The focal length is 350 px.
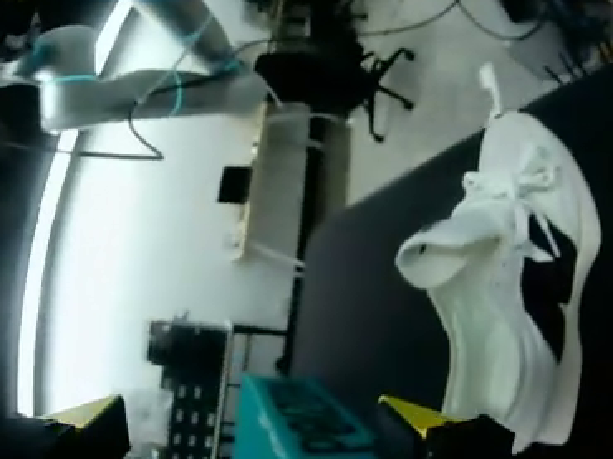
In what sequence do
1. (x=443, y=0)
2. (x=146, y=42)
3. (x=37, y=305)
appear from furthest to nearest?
(x=146, y=42)
(x=37, y=305)
(x=443, y=0)

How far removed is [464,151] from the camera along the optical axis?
405mm

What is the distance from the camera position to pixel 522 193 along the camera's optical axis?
0.734 feet

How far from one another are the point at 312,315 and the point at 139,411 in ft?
8.269

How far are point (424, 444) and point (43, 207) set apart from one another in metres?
3.160

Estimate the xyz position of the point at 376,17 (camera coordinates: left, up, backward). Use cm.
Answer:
(-66.6, 182.9, -258.8)

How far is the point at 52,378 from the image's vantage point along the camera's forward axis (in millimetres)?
2496

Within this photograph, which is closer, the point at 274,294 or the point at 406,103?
the point at 406,103

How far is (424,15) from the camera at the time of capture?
1878 mm

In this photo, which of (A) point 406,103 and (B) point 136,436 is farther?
(B) point 136,436

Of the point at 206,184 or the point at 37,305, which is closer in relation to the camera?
the point at 37,305

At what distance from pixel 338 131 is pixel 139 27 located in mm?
2682

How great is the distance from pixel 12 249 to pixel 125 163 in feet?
4.547

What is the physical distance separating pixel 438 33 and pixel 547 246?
1977mm

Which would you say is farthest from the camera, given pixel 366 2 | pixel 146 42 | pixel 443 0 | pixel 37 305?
pixel 146 42

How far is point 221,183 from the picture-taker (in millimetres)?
2985

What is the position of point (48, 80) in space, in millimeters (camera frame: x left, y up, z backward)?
(378, 246, -394)

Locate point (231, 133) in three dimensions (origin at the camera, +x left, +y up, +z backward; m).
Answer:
(0.728, 0.976, -3.368)

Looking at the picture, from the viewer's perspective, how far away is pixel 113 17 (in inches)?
113.05

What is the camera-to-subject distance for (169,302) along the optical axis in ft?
9.647

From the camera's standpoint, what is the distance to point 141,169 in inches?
121.38

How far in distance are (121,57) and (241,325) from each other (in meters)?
3.223

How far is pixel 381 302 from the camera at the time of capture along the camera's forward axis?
0.537 m
